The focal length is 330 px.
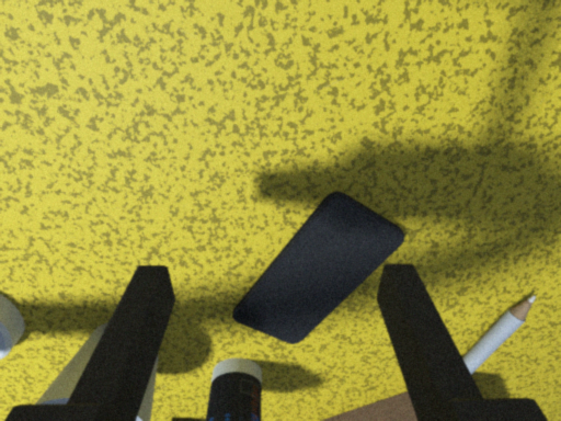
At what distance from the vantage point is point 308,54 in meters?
0.187

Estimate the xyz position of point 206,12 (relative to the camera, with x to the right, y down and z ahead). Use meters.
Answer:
(-0.040, -0.106, 0.175)

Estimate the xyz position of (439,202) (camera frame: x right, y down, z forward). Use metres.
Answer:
(0.118, -0.006, 0.242)

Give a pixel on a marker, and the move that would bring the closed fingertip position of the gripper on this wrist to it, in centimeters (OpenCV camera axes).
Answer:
(497,334), offset (20.6, 8.4, 15.4)

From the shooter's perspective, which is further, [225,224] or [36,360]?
[36,360]

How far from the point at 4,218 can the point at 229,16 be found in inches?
8.42

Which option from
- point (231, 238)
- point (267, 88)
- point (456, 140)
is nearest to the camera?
point (267, 88)

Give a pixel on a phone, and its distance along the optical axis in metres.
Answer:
(318, 269), 0.261 metres

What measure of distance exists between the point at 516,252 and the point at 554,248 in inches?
1.23

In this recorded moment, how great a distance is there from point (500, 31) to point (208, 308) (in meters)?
0.288

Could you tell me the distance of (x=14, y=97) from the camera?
7.62 inches

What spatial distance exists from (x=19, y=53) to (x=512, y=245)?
36.4 cm

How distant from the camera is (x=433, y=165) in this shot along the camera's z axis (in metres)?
0.226

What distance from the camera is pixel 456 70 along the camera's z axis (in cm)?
19.4

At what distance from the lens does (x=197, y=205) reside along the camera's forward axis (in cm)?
23.6

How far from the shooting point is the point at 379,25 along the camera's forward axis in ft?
0.593

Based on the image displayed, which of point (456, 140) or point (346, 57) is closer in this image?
point (346, 57)

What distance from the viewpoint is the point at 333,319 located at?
30.4cm

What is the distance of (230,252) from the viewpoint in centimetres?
25.9
